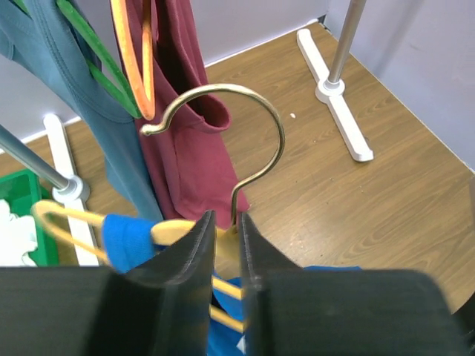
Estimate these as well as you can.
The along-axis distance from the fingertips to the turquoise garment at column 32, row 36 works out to 23.8 centimeters.
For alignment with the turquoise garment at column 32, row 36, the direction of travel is left.
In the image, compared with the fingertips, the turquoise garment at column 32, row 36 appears higher.
